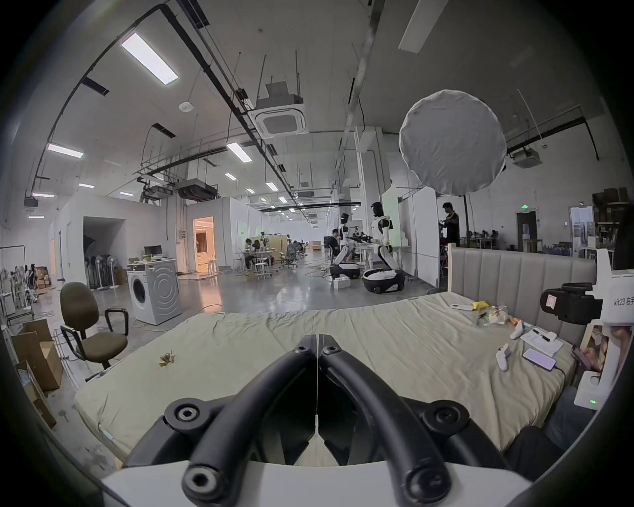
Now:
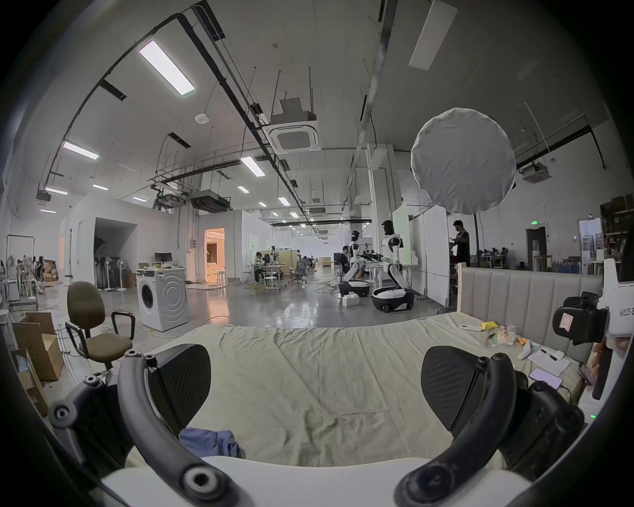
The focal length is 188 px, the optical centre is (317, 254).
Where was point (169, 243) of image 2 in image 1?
[158, 236]
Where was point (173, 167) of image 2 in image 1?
[158, 158]
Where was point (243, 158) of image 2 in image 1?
[229, 145]
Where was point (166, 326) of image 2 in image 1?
[160, 320]
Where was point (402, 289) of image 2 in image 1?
[393, 270]
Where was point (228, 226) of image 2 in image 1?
[216, 214]
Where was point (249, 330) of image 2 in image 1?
[241, 317]
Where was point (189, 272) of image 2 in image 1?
[179, 263]
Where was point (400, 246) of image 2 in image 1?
[390, 227]
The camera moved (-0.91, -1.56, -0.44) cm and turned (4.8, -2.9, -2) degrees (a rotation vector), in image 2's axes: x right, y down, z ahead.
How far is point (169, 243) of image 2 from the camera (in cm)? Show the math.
Match in image 1: (158, 236)
Lens distortion: too large to triangulate
Depth by eye ≈ 640.7 cm
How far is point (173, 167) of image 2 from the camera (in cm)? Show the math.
Match in image 1: (158, 158)
Lens distortion: too large to triangulate
Depth by eye ≈ 592.1 cm
